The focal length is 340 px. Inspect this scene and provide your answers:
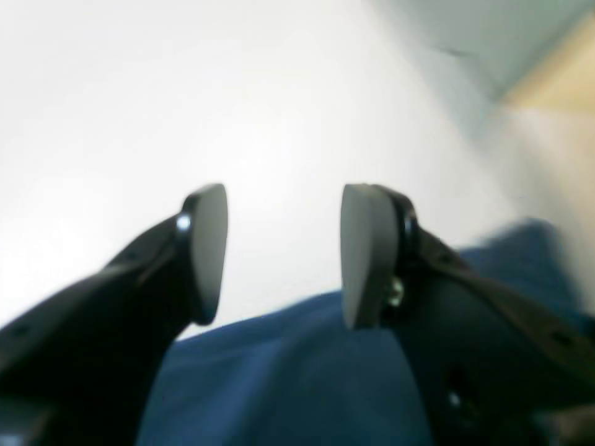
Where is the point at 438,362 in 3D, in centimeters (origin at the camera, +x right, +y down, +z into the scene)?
(3.2, 3.1, 7.6)

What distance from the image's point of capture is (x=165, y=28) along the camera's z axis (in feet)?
1.002

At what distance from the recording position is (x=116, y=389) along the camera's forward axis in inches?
2.53

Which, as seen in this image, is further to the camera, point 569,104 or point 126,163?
point 569,104

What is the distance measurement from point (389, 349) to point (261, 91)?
243 mm

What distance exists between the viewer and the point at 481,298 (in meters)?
0.065

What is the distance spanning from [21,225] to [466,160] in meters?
0.398

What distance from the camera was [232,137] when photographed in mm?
276

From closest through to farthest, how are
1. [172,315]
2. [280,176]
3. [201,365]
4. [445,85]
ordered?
[172,315] → [201,365] → [280,176] → [445,85]

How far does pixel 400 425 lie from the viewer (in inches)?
8.57

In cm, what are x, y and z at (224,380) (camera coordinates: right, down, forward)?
(-4.2, 9.2, 19.3)

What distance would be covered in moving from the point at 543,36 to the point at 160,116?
46.5 centimetres

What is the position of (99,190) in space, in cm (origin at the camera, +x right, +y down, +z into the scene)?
(-13.2, -2.2, 22.1)

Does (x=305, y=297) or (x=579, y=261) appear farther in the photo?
(x=579, y=261)

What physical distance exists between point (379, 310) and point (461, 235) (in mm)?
262

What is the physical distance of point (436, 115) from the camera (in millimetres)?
390

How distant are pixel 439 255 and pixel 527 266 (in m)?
0.310

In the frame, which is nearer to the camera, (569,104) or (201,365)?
(201,365)

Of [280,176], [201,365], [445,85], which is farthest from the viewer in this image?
[445,85]

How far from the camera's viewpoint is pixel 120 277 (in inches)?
2.73

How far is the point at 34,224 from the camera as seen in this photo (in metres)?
0.198

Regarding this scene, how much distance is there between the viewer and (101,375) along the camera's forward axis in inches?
2.38

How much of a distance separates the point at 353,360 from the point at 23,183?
9.52 inches
